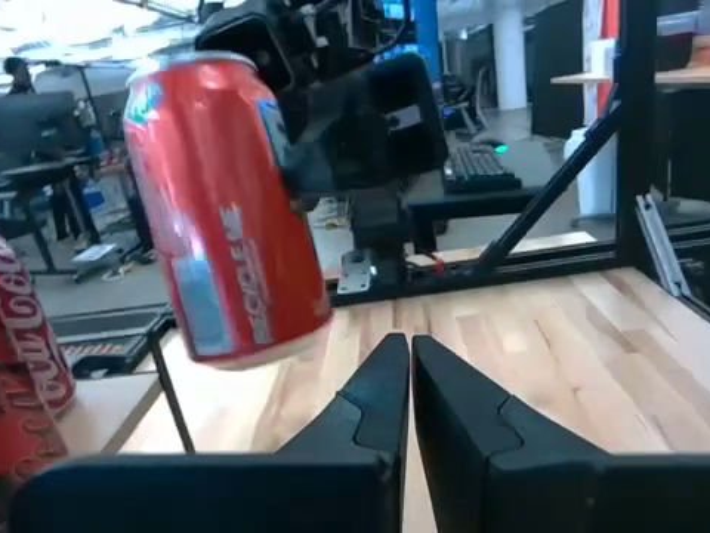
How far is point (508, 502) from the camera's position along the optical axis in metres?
0.052

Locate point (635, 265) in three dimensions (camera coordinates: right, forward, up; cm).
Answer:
(41.5, 69.6, 0.1)

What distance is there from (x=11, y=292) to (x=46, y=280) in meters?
4.718

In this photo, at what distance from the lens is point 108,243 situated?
4632mm

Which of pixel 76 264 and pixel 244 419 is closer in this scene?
pixel 244 419

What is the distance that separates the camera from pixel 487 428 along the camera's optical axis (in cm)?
6.3

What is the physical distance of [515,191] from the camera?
998mm

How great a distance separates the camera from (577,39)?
3579 mm

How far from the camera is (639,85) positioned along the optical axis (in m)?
0.610

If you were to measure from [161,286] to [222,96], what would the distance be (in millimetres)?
3788

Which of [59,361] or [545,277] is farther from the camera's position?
[545,277]

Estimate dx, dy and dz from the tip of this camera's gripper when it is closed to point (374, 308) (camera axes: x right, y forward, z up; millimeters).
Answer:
(18, 616, -44)

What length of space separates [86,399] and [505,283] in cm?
57.7

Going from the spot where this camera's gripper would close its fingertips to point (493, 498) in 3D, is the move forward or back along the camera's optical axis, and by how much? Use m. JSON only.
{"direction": "back", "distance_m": 0.053}

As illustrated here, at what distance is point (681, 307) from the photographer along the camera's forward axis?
0.575 m

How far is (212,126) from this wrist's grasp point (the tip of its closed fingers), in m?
0.123

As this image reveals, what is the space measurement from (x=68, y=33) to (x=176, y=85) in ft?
19.095

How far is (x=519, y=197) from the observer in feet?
3.210

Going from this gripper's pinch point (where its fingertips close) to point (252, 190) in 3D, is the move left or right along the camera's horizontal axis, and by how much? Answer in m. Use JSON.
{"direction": "left", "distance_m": 0.052}

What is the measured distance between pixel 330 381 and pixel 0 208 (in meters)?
5.286

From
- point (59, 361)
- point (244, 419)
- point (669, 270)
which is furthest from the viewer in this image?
point (669, 270)

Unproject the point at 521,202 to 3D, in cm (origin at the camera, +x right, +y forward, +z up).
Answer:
(34.3, 98.1, 13.2)

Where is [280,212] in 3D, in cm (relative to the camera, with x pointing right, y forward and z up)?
(-3.0, 19.4, 2.2)

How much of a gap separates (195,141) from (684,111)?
129.55 inches

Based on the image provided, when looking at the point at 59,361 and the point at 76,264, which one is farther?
the point at 76,264

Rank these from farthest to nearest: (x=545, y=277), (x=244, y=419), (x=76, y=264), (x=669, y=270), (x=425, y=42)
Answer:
(x=76, y=264)
(x=425, y=42)
(x=545, y=277)
(x=669, y=270)
(x=244, y=419)

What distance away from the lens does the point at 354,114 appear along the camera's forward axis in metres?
0.245
